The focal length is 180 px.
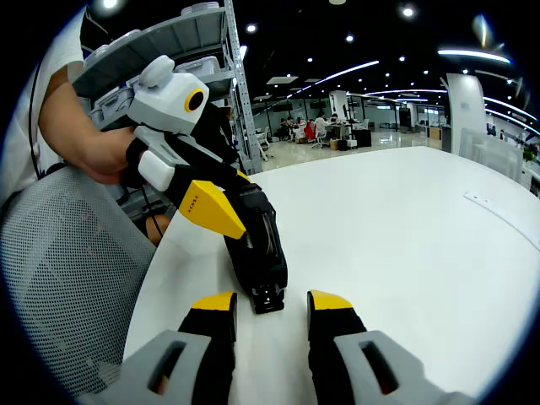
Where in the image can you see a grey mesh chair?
[59,279]

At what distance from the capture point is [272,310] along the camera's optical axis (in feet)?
0.43

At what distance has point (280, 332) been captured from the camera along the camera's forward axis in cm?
11.2

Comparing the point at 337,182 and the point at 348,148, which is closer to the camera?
the point at 337,182

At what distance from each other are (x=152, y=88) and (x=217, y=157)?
12.2 cm

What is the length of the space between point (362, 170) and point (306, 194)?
0.641 ft

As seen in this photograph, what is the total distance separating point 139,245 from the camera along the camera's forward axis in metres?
0.22

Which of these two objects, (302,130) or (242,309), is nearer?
(242,309)

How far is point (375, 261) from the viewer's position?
155mm

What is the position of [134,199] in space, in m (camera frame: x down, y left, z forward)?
(-0.060, 0.909, 0.917)

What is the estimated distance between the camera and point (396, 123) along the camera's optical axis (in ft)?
15.42

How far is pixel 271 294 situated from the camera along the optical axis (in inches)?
5.32

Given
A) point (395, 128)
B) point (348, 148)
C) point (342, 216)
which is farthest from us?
point (395, 128)

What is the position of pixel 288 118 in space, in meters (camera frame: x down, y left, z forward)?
(-3.160, -0.565, 5.683)

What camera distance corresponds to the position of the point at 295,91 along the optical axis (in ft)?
17.73

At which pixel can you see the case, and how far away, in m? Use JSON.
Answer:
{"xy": [254, 237], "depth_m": 0.138}

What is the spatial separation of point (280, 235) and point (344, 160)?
40.7 cm

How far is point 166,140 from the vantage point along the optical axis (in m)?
0.15

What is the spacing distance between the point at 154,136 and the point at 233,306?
0.490 ft
